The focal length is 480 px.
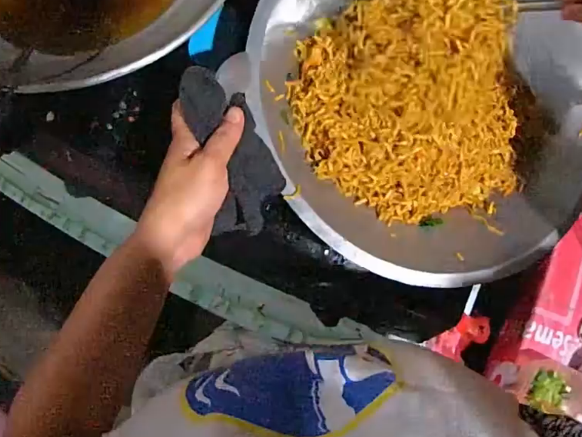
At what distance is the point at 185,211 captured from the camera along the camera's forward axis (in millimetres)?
307

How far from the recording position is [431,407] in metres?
0.234

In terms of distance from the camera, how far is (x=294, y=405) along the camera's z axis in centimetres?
25.7

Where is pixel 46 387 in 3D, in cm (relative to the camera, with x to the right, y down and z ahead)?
(-17.7, 12.9, 29.7)

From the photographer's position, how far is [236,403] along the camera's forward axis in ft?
0.843

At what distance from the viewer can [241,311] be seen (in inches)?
22.86

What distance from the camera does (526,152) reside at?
46.4 cm

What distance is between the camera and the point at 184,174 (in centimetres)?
30.5

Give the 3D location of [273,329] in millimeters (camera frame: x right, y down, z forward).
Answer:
(-22, 141, 589)

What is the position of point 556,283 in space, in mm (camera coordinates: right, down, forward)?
(390, 109, 620)

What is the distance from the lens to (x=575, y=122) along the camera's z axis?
441 millimetres

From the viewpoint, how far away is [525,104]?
463 millimetres
